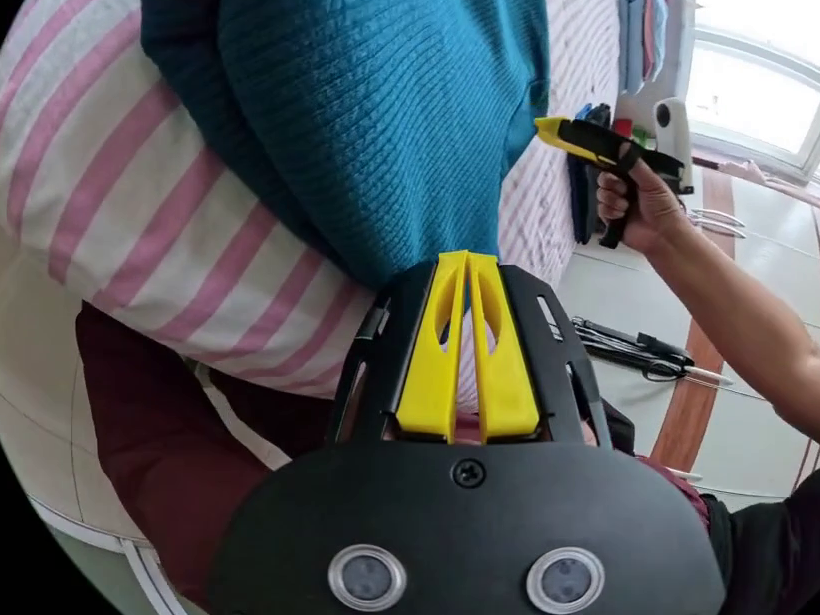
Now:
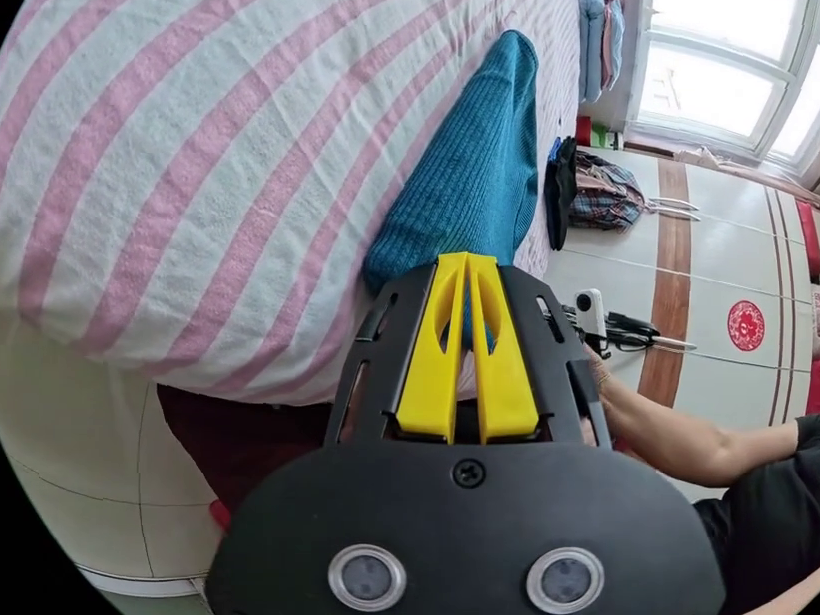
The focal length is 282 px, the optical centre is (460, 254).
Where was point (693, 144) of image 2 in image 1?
[739, 157]
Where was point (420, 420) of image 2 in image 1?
on the gripper
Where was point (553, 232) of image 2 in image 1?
[578, 215]
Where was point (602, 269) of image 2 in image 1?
[635, 284]
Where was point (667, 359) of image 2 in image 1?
[699, 394]
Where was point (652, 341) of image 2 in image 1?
[684, 371]
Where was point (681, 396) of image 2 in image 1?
[710, 435]
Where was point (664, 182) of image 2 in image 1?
[708, 193]
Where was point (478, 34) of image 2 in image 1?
out of view
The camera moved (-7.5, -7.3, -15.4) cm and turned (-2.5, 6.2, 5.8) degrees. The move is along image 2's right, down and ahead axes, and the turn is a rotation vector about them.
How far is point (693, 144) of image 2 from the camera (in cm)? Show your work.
In image 1: (739, 157)
Lens distortion: too large to triangulate
Depth by eye ~ 161.1 cm
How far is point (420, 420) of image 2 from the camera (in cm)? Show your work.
In image 1: it moves with the camera, so can't triangulate
Depth by eye ~ 6.2 cm
